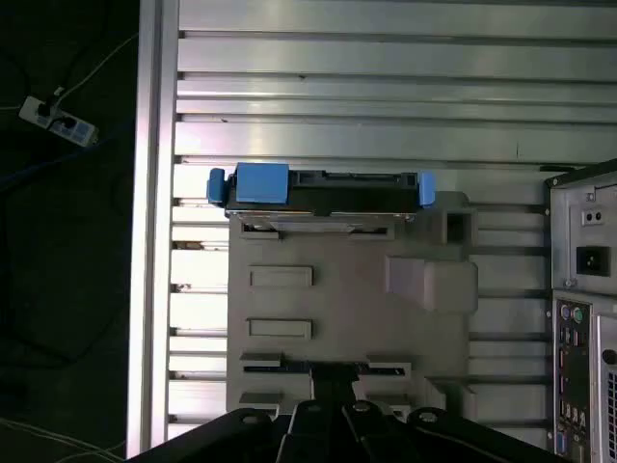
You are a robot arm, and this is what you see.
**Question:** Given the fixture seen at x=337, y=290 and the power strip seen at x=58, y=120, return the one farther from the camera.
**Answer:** the power strip

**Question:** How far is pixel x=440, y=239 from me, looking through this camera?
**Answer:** approx. 0.316 m

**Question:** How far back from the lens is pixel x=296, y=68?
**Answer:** approx. 0.362 m

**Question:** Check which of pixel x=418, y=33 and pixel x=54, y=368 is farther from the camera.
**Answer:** pixel x=54, y=368

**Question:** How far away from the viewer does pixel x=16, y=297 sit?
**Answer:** approx. 1.171 m

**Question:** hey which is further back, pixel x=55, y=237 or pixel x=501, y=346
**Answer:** pixel x=55, y=237

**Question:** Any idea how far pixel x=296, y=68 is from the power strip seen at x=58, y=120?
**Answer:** approx. 1.129 m

